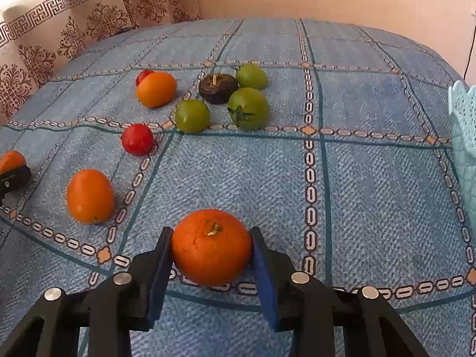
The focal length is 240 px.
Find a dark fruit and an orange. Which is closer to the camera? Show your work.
Dark fruit: pixel (216, 87), depth ≈ 21.2 cm
Orange: pixel (210, 242), depth ≈ 9.5 cm
Depths: 9.5 < 21.2
Closer: orange
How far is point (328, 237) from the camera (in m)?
0.122
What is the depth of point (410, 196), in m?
0.120
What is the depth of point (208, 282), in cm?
9.9
